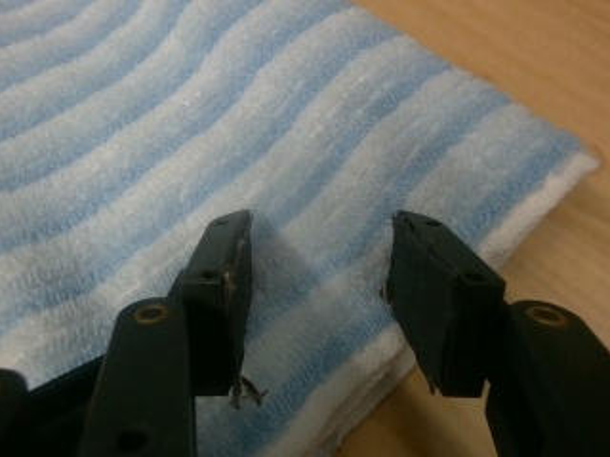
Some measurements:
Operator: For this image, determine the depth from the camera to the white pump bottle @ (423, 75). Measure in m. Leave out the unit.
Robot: not in the image
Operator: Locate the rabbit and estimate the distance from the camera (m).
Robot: no rabbit in this image
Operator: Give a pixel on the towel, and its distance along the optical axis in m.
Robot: (166, 160), 0.120 m
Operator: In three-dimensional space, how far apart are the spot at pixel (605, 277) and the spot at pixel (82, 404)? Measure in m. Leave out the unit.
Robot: 0.128
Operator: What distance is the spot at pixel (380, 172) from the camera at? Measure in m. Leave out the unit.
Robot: 0.106
